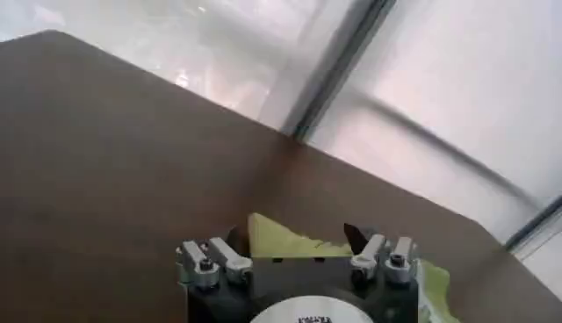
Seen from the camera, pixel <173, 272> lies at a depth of 0.246 meters.
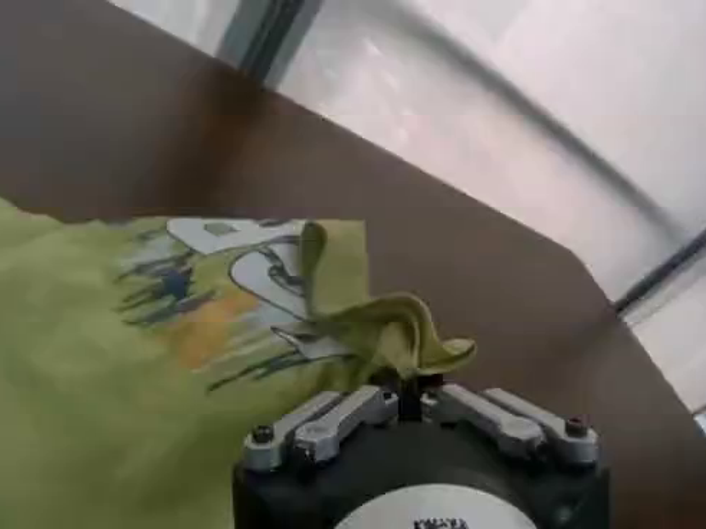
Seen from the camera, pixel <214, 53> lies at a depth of 0.627 meters.
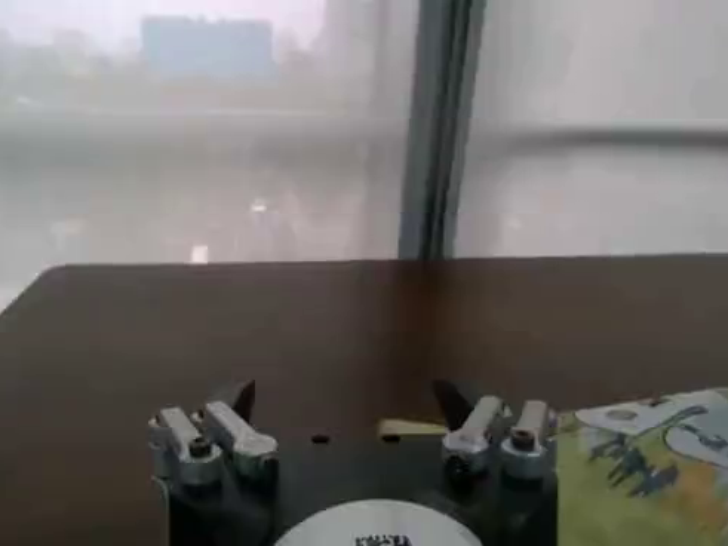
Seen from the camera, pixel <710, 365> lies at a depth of 0.466 meters.
